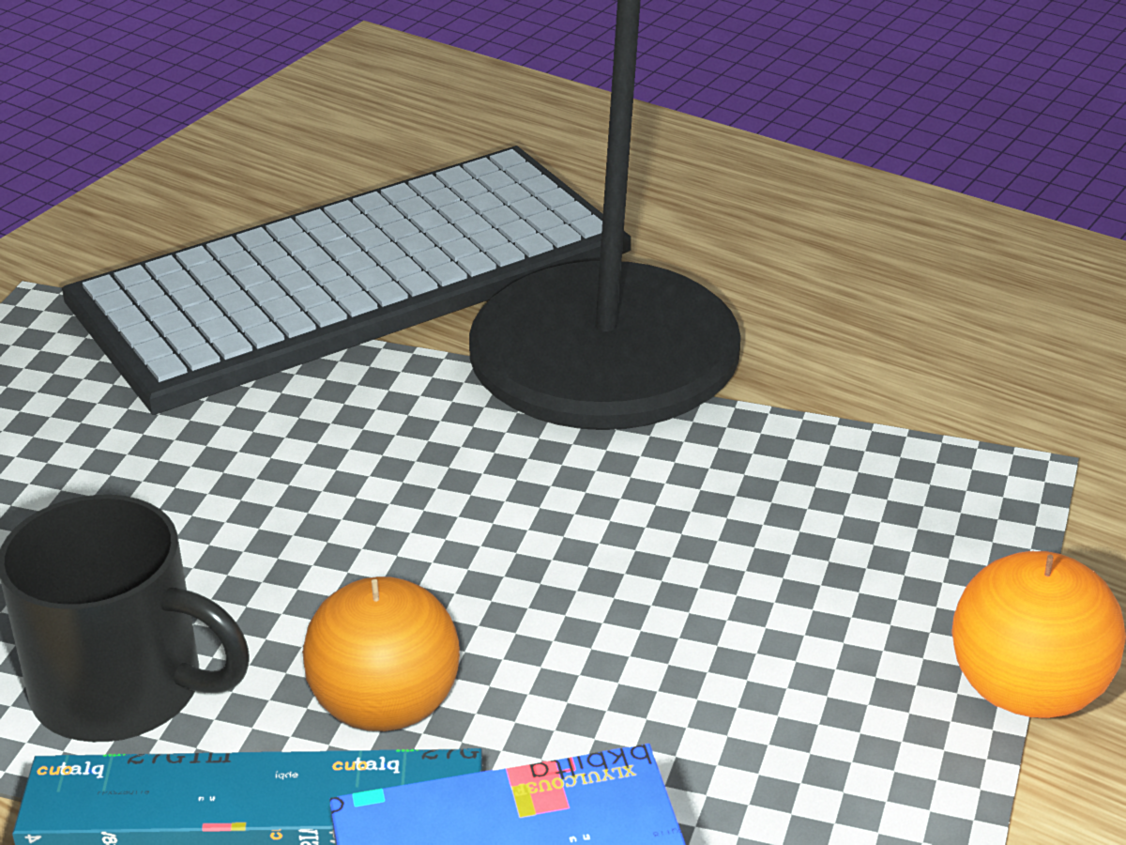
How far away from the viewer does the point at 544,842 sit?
0.747 metres

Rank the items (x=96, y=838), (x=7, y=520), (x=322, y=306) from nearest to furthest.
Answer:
(x=96, y=838) → (x=7, y=520) → (x=322, y=306)

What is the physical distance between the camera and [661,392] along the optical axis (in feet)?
3.506

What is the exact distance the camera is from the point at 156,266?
3.870ft

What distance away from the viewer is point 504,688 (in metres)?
0.919

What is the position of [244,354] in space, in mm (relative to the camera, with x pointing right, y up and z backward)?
(-172, 37, -1111)

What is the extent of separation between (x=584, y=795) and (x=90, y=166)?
7.283 ft

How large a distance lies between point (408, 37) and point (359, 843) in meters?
0.827

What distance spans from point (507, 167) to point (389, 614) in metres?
0.466

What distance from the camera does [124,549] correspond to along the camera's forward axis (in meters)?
0.927

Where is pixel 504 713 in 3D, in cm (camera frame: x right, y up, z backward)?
(-2.6, -12.8, -90.7)

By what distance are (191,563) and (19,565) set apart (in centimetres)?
11.1

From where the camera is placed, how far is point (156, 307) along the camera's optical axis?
1.145 meters

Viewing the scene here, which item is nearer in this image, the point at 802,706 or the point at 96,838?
the point at 96,838

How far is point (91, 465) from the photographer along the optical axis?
3.469 feet

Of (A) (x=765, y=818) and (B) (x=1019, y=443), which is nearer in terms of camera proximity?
(A) (x=765, y=818)

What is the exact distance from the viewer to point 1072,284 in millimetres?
1183

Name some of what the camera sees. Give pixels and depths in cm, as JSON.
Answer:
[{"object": "mug", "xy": [118, 639], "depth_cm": 86.6}]
